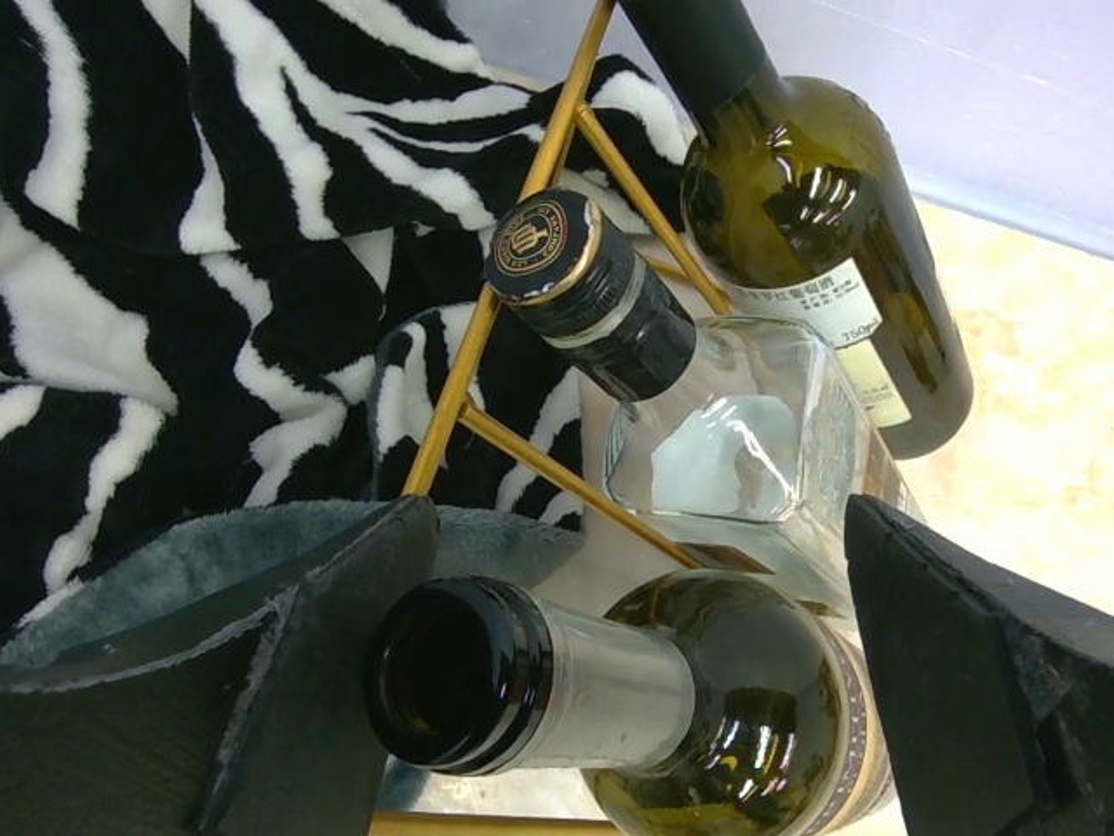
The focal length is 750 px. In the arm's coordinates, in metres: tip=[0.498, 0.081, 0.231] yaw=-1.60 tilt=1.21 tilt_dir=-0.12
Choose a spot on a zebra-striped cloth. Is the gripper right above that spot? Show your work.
Zebra-striped cloth: at (147, 262)
Going straight down, the gripper lands at: (538, 591)
Gap right in the picture ≈ -0.164 m
Gap up in the picture ≈ 0.128 m
Picture right, in the arm's axes = (cos(yaw), sin(yaw)) = (cos(-1.60), sin(-1.60)) = (-0.029, -1.000)
Picture up, in the arm's axes = (-sin(yaw), cos(yaw)) = (1.000, -0.029)
Move = gap right × picture right + gap up × picture up = -0.164 × (-0.029, -1.000) + 0.128 × (1.000, -0.029) = (0.133, 0.160) m
Goal = tip + move = (0.498, 0.081) + (0.133, 0.160) = (0.631, 0.241) m
Distance to move = √(0.133² + 0.160²) = 0.208 m
Lined up (within 0.02 m)? 0.208 ≥ 0.02, so no
